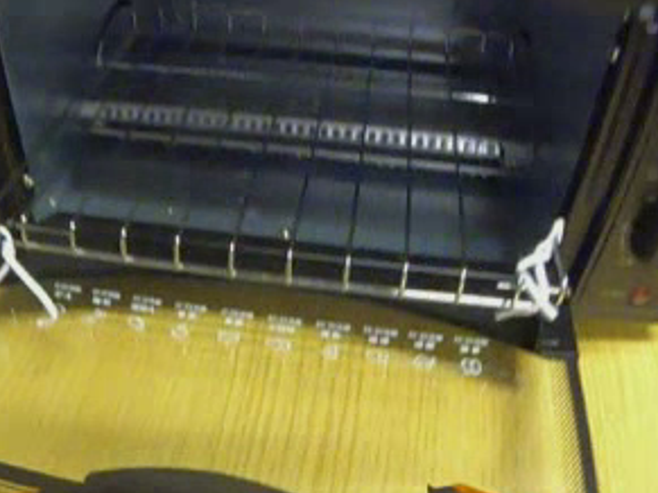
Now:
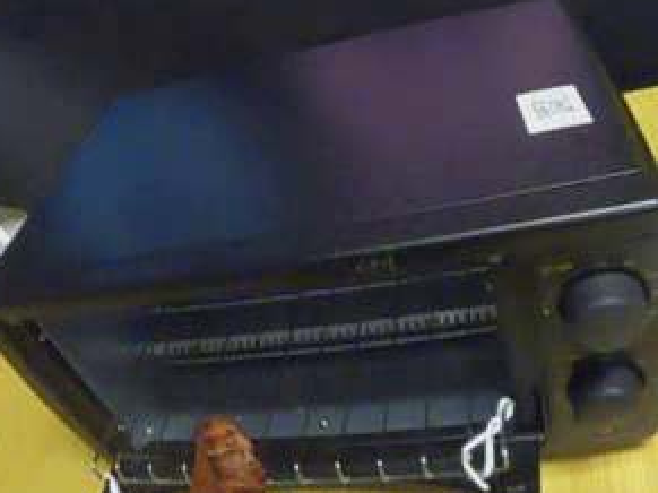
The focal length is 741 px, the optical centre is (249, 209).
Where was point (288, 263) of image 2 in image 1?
out of view
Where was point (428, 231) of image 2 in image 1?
out of view
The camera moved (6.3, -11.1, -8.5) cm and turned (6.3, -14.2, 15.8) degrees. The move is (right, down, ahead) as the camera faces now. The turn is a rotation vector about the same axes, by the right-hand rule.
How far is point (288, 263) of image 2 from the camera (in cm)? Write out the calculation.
Same point in image 1: out of view, so can't triangulate
Depth ≈ 28.6 cm
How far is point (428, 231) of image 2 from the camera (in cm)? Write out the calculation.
Same point in image 1: out of view, so can't triangulate
Depth ≈ 26.8 cm
